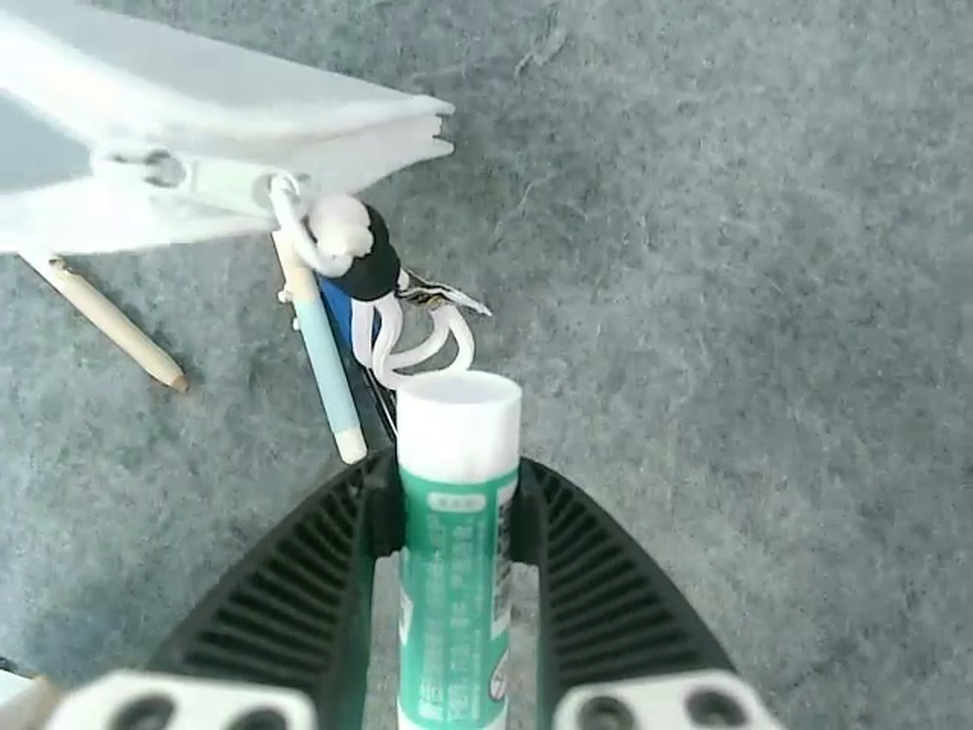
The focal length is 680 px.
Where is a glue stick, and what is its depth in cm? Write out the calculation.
Location: (458, 417)
Opposite edges: (402, 550), (508, 550)
Size in the image = 508 - 402 = 106 px
Real size ≈ 1.9 cm
Depth = focal length · real size / size in the image = 680 · 1.9 / 106 = 12.2 cm
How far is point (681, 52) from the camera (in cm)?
30.4
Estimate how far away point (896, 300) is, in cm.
29.5
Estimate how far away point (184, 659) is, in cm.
8.0
